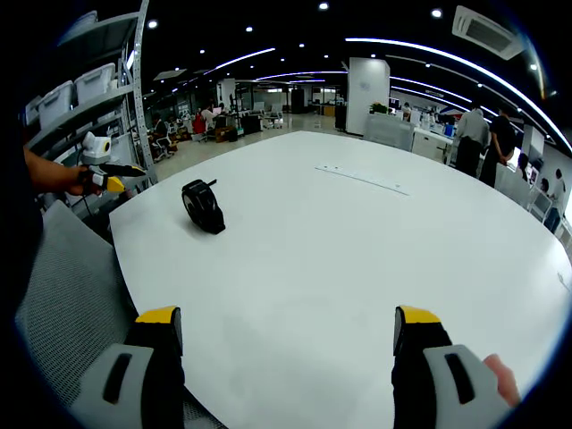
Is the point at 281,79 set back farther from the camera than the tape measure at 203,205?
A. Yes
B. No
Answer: A
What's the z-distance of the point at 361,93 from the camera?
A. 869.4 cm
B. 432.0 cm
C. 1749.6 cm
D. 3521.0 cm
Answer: B
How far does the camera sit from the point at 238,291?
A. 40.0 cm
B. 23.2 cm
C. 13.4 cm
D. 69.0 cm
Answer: B
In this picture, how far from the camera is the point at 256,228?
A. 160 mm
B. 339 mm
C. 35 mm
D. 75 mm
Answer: B
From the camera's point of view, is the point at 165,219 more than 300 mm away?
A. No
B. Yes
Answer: B
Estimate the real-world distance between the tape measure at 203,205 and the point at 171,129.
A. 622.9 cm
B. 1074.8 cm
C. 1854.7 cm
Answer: A
